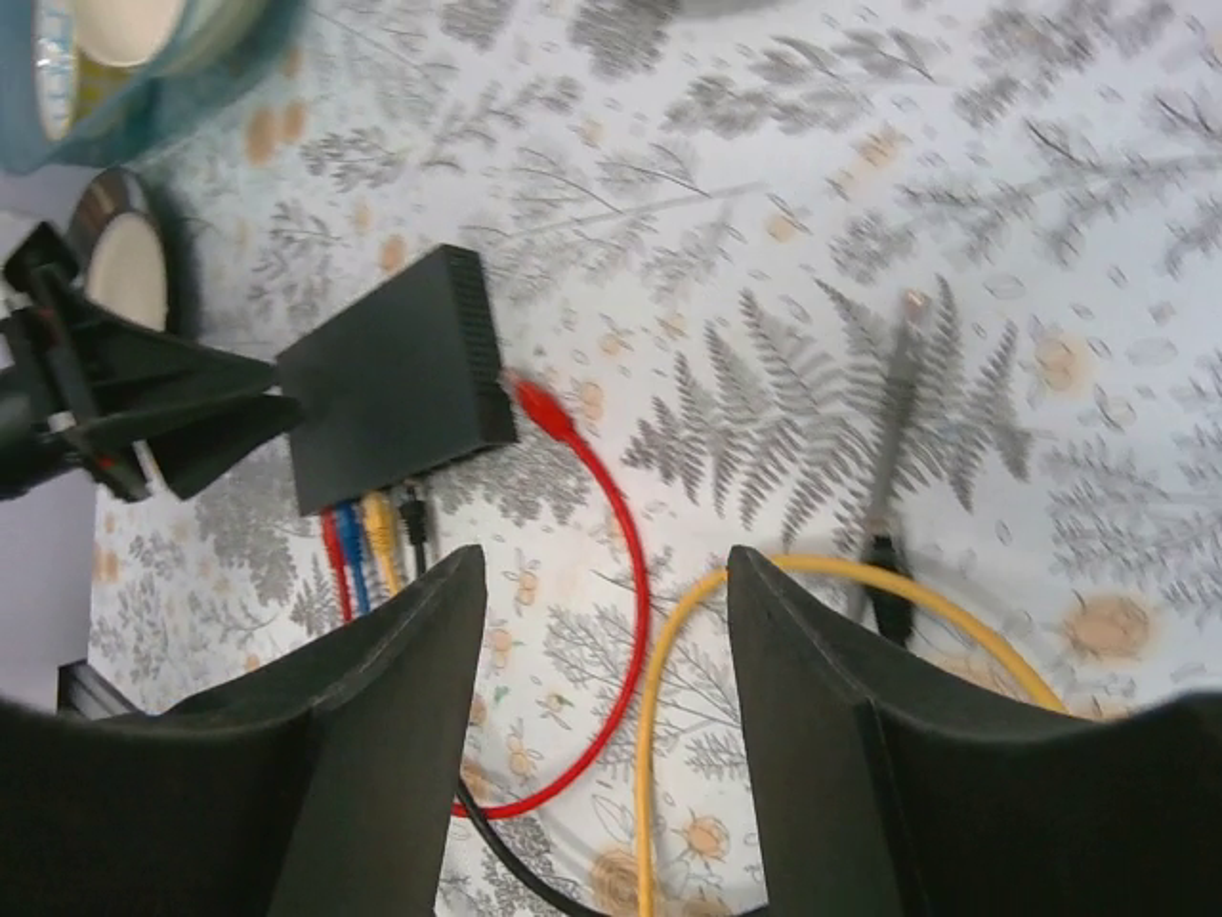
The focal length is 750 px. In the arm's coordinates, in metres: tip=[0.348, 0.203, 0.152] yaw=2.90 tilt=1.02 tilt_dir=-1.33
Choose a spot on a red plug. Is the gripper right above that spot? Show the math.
Red plug: at (541, 405)
Where the gripper would land: (859, 515)
Offset right in the image: about -0.142 m
Offset up in the image: about 0.044 m
Image right, in the arm's axes = (cos(yaw), sin(yaw)) = (cos(2.90), sin(2.90)) = (-0.971, 0.239)
Image up, in the arm's axes = (-sin(yaw), cos(yaw)) = (-0.239, -0.971)
Move = offset right * image right + offset up * image up = -0.142 * (-0.971, 0.239) + 0.044 * (-0.239, -0.971) = (0.127, -0.077) m
Target = tip + move = (0.348, 0.203) + (0.127, -0.077) = (0.475, 0.126) m
Length of the move = sqrt(0.127^2 + (-0.077)^2) = 0.149 m
Lined up (within 0.02 m)? 0.149 >= 0.02, so no
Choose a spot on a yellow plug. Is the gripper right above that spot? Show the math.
Yellow plug: at (375, 507)
Where the gripper would land: (859, 515)
Offset right in the image: about -0.258 m
Offset up in the image: about -0.007 m
Image right, in the arm's axes = (cos(yaw), sin(yaw)) = (cos(2.90), sin(2.90)) = (-0.971, 0.239)
Image up, in the arm's axes = (-sin(yaw), cos(yaw)) = (-0.239, -0.971)
Move = offset right * image right + offset up * image up = -0.258 * (-0.971, 0.239) + (-0.007) * (-0.239, -0.971) = (0.252, -0.055) m
Target = tip + move = (0.348, 0.203) + (0.252, -0.055) = (0.600, 0.148) m
Length of the move = sqrt(0.252^2 + (-0.055)^2) = 0.258 m
Lined up (within 0.02 m)? 0.258 >= 0.02, so no
